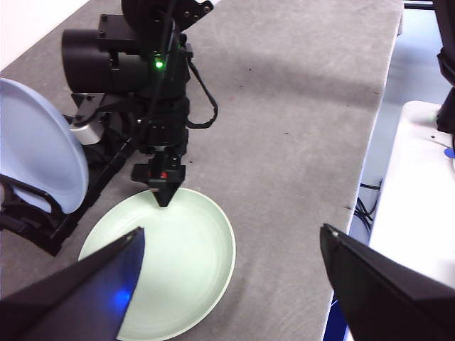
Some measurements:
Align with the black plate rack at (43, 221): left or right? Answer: Left.
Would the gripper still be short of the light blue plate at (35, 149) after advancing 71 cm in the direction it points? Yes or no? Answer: No.
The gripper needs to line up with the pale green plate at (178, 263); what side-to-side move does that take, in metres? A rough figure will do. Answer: 0.07 m left.
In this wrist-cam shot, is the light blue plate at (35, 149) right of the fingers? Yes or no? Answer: No.
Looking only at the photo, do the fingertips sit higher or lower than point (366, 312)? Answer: Higher.
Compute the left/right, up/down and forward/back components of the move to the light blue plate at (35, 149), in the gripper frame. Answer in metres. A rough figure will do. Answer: 0.28 m left / 0.06 m down / 0.33 m forward.
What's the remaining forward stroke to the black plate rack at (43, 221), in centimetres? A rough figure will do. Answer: 30 cm.
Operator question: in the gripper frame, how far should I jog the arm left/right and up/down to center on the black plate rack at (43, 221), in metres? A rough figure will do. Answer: 0.27 m left / 0.16 m down.
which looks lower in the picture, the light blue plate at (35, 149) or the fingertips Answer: The fingertips.
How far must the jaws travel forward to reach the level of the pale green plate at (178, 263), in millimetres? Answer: 246 mm.
